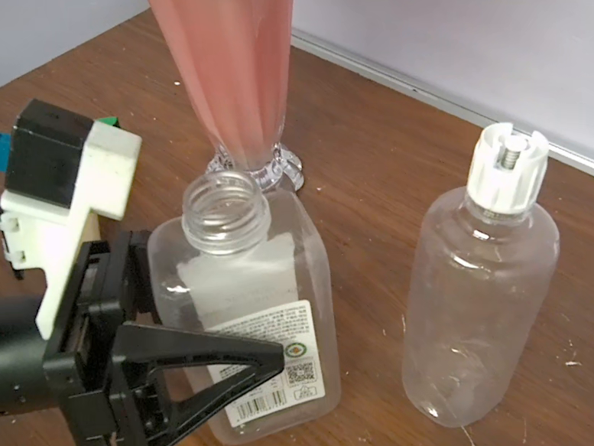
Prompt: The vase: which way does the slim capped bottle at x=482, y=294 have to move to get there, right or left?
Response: left

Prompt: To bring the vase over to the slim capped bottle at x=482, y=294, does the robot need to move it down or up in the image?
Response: down

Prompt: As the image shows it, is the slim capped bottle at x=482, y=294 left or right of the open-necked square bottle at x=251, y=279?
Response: right

